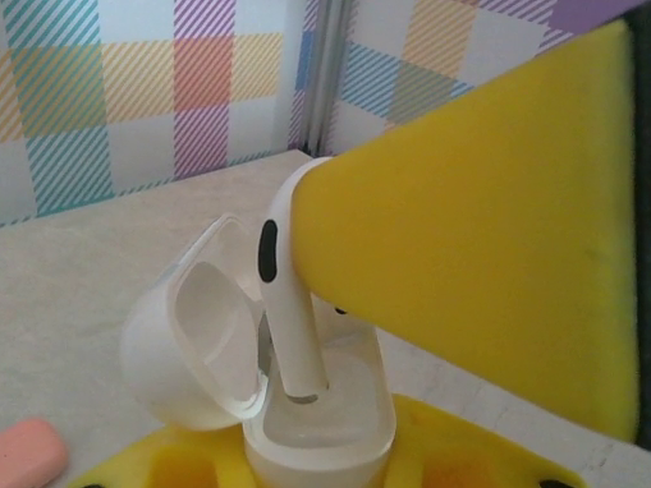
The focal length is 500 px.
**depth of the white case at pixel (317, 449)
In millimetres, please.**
64 mm

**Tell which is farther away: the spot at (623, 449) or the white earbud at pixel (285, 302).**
The spot at (623, 449)

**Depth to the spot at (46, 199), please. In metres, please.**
0.54 m

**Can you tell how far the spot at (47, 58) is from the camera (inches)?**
19 in

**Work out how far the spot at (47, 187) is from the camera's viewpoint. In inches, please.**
21 in

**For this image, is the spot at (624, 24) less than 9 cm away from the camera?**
Yep

